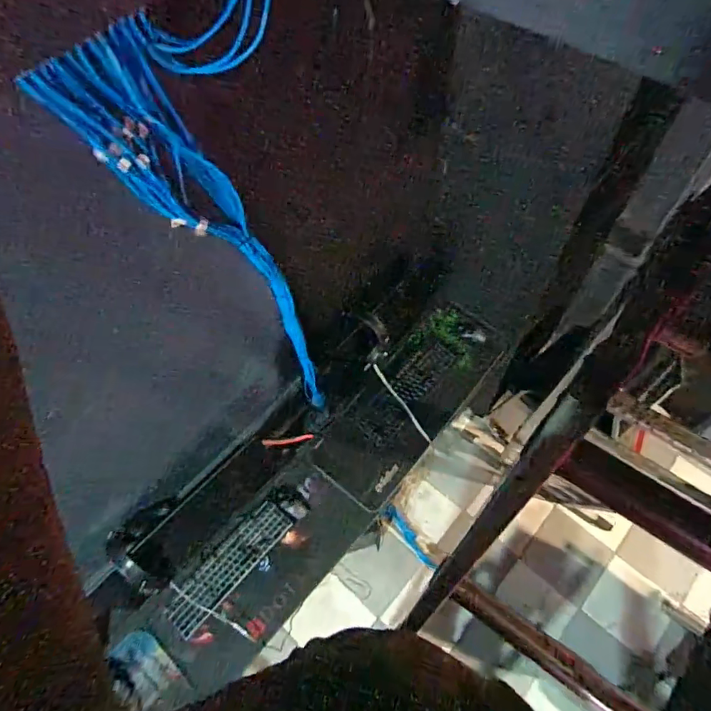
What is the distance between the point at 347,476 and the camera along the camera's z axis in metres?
1.579

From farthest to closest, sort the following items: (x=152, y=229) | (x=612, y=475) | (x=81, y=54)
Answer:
(x=152, y=229) > (x=81, y=54) > (x=612, y=475)

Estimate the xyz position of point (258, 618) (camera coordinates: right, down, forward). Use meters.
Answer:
(-0.282, 0.762, 1.438)

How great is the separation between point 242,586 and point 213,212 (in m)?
1.095

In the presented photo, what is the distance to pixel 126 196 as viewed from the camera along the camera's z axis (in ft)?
2.390

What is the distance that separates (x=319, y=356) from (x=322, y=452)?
0.352 meters

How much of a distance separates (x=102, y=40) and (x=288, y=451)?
3.852 ft

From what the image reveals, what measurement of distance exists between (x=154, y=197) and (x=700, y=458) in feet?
2.450

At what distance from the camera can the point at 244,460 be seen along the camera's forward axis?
1.427 metres

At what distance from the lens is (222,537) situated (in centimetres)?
142.3

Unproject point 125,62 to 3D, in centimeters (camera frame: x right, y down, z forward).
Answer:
(-28.3, -36.0, 60.9)

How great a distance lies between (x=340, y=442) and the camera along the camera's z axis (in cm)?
163.0

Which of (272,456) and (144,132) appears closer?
(144,132)

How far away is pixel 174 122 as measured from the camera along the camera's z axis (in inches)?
27.79

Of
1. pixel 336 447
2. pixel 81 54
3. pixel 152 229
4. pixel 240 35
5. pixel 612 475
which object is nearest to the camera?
pixel 612 475

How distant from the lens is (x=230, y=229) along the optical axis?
0.890 meters

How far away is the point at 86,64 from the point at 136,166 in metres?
0.141

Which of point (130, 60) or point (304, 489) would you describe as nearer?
point (130, 60)

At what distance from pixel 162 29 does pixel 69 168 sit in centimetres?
20.9

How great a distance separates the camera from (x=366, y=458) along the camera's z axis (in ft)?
5.362

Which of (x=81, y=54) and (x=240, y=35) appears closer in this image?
(x=81, y=54)

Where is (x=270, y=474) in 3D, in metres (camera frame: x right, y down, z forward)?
(-0.255, 0.358, 1.491)

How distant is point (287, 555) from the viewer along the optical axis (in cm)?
150.1
